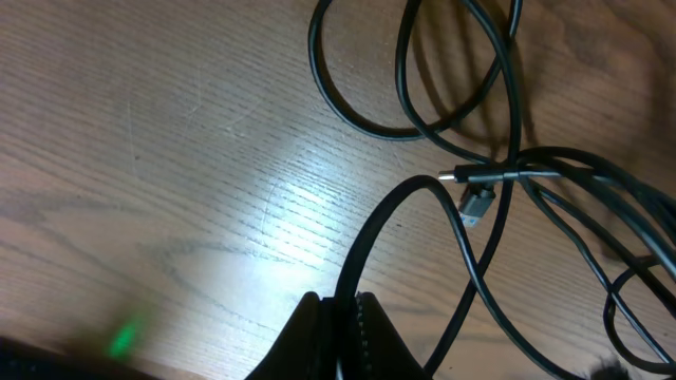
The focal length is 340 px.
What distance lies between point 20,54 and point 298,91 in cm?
14.8

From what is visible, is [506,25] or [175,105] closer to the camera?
[506,25]

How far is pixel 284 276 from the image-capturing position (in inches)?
9.61

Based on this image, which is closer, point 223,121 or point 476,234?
point 223,121

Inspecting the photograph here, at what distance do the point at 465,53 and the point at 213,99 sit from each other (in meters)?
0.132

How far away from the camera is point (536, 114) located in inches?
7.05

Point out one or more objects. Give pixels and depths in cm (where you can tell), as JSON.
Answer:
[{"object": "strand", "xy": [391, 206]}, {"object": "small plug", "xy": [475, 201], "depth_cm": 19.4}]

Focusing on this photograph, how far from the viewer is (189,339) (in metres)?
0.285

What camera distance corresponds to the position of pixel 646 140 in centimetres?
18.2

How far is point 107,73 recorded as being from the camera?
181mm

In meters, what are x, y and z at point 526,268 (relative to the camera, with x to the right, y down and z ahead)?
(0.124, 0.052, 0.228)

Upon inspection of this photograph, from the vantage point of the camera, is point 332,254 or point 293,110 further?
point 332,254

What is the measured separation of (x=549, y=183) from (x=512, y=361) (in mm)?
164

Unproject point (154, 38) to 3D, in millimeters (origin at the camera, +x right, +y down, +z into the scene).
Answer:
(-94, -77, 172)

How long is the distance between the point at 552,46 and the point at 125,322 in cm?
35.1

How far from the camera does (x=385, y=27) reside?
0.164 m

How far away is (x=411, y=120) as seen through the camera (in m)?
0.179

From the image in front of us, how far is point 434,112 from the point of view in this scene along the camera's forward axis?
0.182 meters
